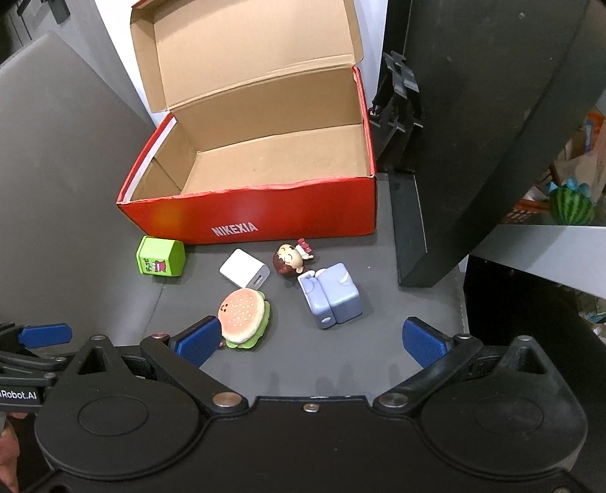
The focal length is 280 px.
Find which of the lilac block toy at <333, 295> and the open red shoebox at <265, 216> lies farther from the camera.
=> the open red shoebox
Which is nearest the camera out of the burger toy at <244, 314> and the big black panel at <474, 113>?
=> the big black panel
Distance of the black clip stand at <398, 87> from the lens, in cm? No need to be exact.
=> 25 cm
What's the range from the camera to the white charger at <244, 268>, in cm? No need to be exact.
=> 32 cm
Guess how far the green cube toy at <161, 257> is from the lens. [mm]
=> 323 mm
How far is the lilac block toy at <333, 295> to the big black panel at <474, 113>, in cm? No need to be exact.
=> 20 cm
